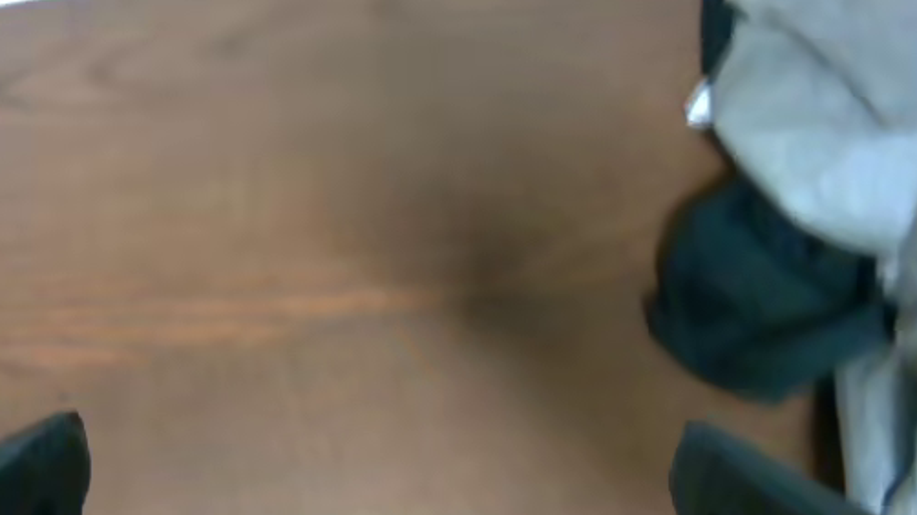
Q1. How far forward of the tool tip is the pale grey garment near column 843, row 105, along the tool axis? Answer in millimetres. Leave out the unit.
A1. 266

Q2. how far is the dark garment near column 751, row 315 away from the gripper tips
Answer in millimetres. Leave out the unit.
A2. 313

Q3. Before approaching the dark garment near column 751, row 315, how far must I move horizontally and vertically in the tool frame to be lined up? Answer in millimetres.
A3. 206 right / 99 down

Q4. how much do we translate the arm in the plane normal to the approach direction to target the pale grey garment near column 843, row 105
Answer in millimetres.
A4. 260 right / 7 up

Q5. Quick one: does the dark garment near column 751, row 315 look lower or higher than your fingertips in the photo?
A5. higher

